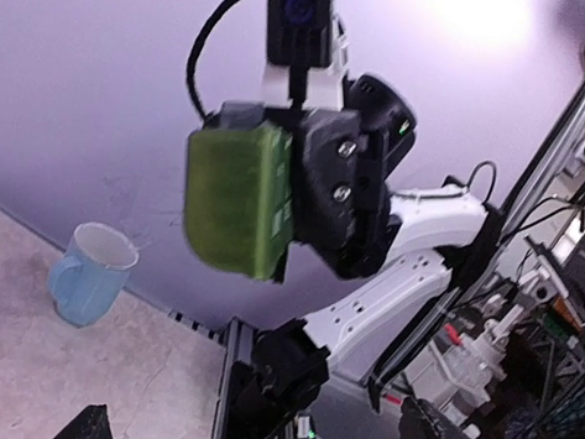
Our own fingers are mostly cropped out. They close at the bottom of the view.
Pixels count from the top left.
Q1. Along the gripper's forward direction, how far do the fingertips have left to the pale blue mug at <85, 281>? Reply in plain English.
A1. 31.9 cm from the fingertips.

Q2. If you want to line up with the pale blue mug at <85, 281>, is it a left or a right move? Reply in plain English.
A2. Left, that's it.

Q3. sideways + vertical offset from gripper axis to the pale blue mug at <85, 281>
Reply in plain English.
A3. You'd move 18.4 cm left and 18.6 cm down.

